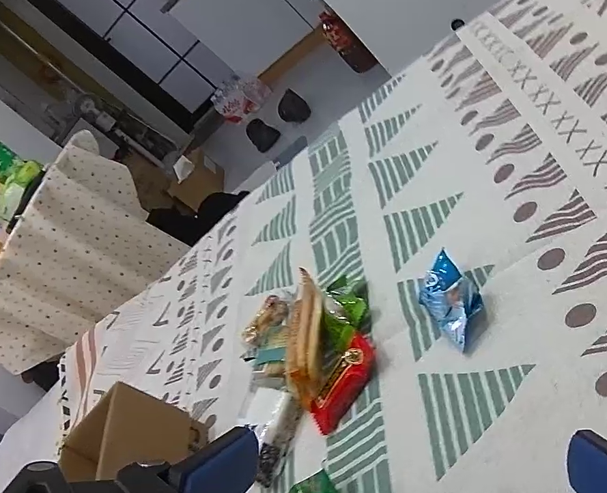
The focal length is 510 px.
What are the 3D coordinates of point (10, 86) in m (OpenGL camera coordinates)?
(-2.001, 1.101, -2.888)

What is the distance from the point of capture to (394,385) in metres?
0.313

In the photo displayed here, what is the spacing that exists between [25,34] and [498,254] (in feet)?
12.003

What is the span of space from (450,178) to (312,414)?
21.4cm

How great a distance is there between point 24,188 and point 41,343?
0.333 meters

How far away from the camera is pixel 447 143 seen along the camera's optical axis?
426 millimetres

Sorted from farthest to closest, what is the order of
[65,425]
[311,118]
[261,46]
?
[261,46] → [311,118] → [65,425]

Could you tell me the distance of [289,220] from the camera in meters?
0.580

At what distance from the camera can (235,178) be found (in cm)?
226.2

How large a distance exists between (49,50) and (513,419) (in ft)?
12.071

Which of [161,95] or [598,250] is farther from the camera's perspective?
[161,95]

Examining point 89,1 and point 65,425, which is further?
point 89,1

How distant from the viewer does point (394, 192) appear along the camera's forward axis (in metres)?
0.443

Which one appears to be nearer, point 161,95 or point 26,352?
point 26,352

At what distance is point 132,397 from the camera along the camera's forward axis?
40.1cm

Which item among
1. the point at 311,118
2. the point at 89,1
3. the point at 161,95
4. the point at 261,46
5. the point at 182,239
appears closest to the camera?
the point at 182,239

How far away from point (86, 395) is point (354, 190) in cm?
62.3

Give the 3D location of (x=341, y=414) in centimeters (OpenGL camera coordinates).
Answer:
(2.4, -11.5, -33.7)

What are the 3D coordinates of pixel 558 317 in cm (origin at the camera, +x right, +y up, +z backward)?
(13.8, -3.7, -25.2)

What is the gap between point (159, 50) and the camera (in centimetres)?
316.3

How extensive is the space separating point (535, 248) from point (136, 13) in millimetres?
3348

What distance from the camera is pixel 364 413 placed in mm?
319

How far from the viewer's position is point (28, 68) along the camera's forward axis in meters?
3.007
